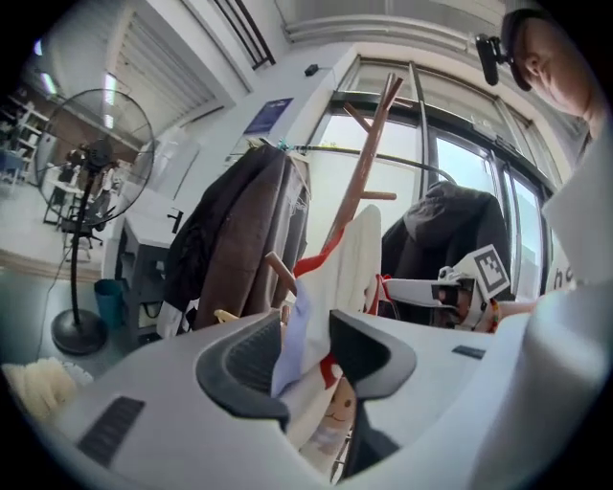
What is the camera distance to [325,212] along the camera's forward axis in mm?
1037

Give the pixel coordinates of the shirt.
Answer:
[358,249]

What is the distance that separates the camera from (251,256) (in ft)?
1.394

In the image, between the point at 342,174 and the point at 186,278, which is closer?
the point at 186,278

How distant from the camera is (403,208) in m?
0.885

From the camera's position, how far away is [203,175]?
1054 mm

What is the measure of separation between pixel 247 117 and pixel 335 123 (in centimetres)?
85.7

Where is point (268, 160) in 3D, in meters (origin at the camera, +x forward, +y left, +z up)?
(0.472, 0.120, 0.296)

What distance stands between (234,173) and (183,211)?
1043mm

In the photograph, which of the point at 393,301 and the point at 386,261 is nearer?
the point at 393,301

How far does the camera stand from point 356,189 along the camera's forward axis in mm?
257

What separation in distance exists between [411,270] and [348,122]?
1.480m

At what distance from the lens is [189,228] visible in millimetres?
402

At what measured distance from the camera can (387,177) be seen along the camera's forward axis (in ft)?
3.142

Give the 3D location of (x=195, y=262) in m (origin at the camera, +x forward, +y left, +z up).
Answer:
(0.368, 0.312, -0.059)

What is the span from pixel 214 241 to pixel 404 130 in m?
1.715

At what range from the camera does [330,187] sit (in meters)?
1.061

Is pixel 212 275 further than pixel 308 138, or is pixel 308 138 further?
pixel 308 138
